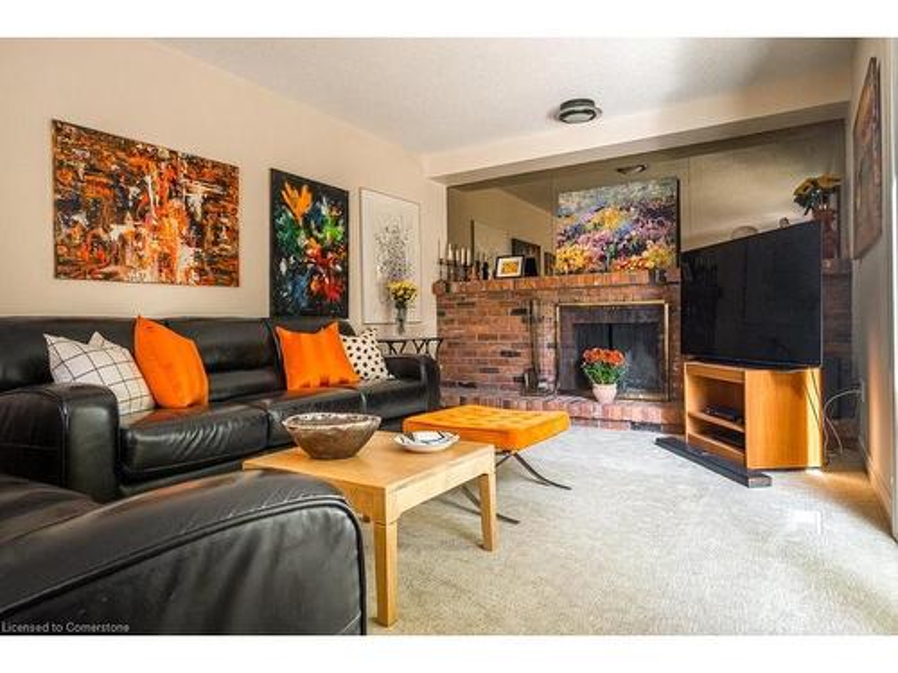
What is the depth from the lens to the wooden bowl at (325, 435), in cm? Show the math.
Opposite edges: (282, 424), (380, 424)
True span across the view ~ 30.6 cm
Span in pixels = 380 - 282 = 98 px
Focal length ~ 570 px
Depth = focal length * true span / span in pixels = 570 * 30.6 / 98 = 178.0 cm
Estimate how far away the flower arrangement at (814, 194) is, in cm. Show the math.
Opposite edges: (794, 190), (839, 190)
True span across the view ~ 29.2 cm
Span in pixels = 839 - 794 = 45 px
Depth = focal length * true span / span in pixels = 570 * 29.2 / 45 = 369.9 cm
